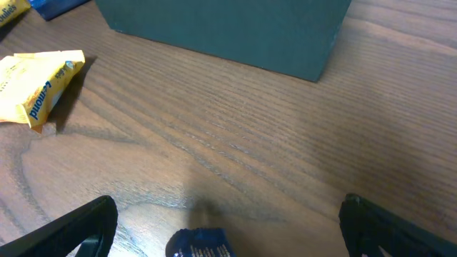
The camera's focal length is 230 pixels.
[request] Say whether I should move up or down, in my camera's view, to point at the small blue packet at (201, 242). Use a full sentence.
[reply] As shown by the wrist cam, the gripper reaches the small blue packet at (201, 242) in aim by moving down.
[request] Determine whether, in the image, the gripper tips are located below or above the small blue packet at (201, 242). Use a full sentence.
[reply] In the image, the gripper tips are above the small blue packet at (201, 242).
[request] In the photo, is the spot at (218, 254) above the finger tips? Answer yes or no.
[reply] No.
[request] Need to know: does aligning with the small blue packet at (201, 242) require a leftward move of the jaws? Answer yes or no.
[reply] yes
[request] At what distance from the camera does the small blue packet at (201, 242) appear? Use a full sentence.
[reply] The estimated depth of the small blue packet at (201, 242) from the camera is 11.9 centimeters.
